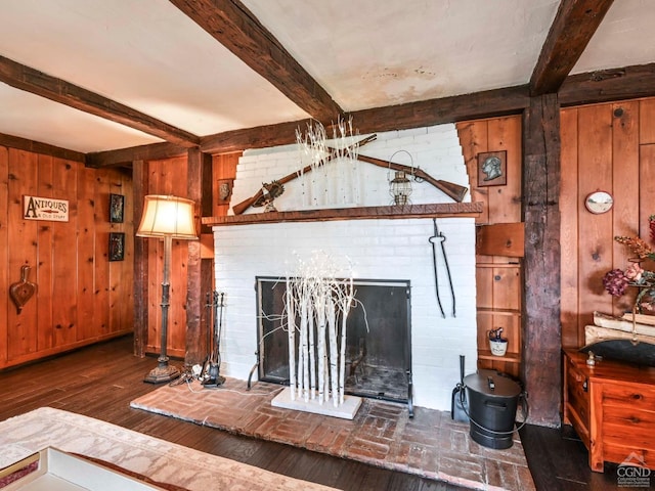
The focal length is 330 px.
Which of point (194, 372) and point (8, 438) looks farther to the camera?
point (194, 372)

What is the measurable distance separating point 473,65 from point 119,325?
16.0 ft

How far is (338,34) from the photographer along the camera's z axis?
1.71 metres

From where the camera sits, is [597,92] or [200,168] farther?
[200,168]

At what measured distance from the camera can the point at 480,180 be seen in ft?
8.20

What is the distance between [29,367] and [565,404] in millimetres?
4790

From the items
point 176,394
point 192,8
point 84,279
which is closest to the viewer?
point 192,8

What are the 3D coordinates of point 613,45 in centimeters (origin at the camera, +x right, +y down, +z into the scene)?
(159, -111, 184)

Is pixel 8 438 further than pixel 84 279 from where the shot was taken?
No

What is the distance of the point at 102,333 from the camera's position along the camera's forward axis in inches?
165

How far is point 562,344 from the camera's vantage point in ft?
7.59

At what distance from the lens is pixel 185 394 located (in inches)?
106

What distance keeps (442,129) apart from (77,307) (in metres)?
4.39

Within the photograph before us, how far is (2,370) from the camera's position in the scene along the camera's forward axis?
3.23 metres

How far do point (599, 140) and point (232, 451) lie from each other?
10.2 feet

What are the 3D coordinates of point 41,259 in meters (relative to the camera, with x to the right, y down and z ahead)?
(-3.08, 0.15, 3.56)

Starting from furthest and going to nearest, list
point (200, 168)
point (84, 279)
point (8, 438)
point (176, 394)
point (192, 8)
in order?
point (84, 279), point (200, 168), point (176, 394), point (8, 438), point (192, 8)

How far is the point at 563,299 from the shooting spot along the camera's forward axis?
2307 millimetres

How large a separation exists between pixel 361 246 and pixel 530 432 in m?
1.68

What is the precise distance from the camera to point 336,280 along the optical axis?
2568mm

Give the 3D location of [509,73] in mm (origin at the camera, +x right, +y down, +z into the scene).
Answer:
(1175, -1115, 2141)

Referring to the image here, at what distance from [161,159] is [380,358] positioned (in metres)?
3.09

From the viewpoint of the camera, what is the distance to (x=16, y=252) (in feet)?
11.0
